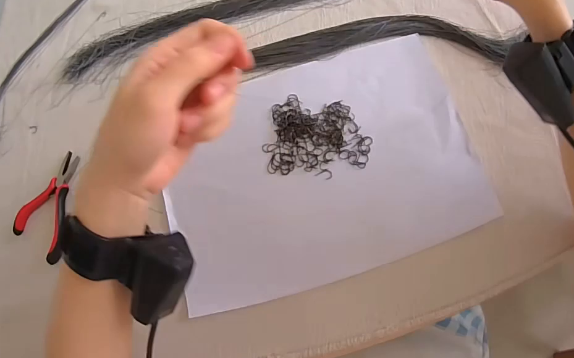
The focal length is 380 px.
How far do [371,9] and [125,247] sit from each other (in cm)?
34.1

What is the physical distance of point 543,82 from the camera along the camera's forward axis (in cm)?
20.8

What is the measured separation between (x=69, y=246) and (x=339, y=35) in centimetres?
32.2

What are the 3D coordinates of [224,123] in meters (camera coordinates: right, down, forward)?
(-0.039, -0.035, 0.236)

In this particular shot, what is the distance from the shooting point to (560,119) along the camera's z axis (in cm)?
22.0

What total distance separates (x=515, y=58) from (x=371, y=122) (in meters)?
0.16

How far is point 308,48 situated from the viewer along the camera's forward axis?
377mm

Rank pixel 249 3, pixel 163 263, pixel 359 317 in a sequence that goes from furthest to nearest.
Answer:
1. pixel 249 3
2. pixel 359 317
3. pixel 163 263

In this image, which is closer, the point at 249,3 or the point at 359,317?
the point at 359,317

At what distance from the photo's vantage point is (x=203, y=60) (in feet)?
0.65

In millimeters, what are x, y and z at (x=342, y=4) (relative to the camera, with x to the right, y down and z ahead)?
(62, -195, 389)

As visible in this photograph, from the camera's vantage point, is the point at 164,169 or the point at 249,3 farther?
the point at 249,3

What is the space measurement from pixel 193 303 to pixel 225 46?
0.22 m

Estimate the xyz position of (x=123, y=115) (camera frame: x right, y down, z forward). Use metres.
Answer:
(-0.091, -0.034, 0.194)

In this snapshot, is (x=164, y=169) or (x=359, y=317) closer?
(x=164, y=169)

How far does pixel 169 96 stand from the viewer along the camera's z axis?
194mm

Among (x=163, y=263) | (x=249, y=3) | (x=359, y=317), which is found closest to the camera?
(x=163, y=263)

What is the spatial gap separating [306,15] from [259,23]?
0.175 feet

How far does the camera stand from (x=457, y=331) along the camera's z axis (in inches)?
18.23

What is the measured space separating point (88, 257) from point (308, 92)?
0.25m

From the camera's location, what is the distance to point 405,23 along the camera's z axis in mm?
370

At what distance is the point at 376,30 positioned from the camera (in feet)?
1.21

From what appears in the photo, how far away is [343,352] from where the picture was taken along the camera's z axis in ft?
0.96
